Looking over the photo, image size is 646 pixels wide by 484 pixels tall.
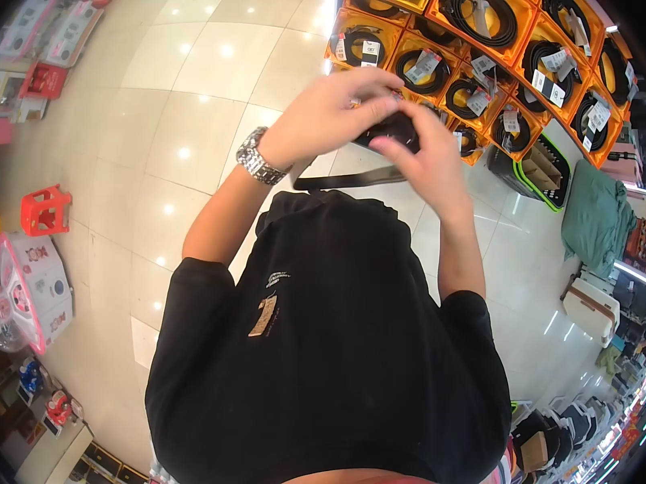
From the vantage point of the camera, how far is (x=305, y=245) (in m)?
0.333

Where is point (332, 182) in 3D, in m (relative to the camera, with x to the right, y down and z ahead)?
(0.025, -0.151, 0.618)

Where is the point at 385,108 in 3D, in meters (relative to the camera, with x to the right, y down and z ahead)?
(0.058, -0.123, 0.200)

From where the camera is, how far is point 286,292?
259mm

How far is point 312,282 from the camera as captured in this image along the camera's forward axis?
0.268 metres

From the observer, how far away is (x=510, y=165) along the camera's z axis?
1.160m

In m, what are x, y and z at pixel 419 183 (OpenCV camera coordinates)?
(0.098, -0.060, 0.235)

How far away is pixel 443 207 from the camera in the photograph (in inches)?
9.91

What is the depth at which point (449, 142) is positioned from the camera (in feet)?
0.675

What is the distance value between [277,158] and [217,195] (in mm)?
92

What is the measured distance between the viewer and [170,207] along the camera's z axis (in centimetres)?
150.4

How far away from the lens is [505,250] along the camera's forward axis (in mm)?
1564

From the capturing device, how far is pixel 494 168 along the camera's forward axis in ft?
4.260
